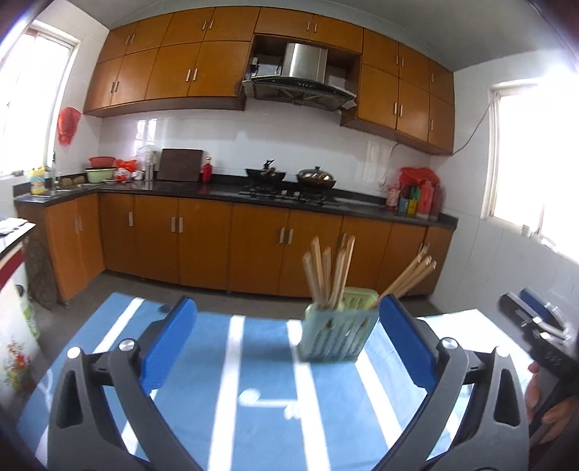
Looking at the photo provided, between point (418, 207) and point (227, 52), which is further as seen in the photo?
point (418, 207)

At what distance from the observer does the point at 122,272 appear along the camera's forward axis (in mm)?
1551

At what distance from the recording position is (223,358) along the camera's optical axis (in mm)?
366

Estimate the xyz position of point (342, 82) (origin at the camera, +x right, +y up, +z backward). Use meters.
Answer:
(0.514, 1.486, -1.735)

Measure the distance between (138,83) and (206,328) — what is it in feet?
6.537

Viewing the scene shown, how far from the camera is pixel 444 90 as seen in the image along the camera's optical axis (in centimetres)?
146.1

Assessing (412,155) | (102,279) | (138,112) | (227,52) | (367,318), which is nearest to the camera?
(367,318)

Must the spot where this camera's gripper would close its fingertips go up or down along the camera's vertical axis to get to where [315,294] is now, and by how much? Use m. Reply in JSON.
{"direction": "down", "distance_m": 0.053}

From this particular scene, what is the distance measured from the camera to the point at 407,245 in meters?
1.650

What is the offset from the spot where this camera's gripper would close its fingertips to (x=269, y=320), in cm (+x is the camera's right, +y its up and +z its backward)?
(-4.7, -16.6, -37.3)

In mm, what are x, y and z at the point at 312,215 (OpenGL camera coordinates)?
(162, 144, -1502)

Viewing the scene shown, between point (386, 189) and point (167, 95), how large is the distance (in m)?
2.203

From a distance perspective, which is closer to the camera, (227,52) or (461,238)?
(227,52)

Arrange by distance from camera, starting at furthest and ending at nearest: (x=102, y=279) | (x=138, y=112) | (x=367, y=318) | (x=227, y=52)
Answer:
(x=138, y=112)
(x=102, y=279)
(x=227, y=52)
(x=367, y=318)

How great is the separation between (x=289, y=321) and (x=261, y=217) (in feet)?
3.380

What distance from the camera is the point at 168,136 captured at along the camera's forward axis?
1728 mm

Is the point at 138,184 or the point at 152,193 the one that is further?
the point at 138,184

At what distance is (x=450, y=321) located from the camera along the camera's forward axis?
1.826 ft

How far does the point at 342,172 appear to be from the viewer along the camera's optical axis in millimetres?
2004

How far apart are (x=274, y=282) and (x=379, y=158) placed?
1.547 m

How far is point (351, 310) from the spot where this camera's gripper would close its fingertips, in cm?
26.0

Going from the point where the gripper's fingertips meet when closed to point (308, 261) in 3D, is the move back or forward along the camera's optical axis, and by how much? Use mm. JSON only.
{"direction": "forward", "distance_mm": 153}

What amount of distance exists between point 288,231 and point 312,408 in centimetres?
127.3

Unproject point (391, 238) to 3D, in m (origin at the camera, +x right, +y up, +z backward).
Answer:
(0.803, -0.015, -1.619)

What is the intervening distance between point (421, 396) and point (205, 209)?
1.469 meters

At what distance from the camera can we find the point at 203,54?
121.7cm

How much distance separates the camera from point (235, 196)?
1417mm
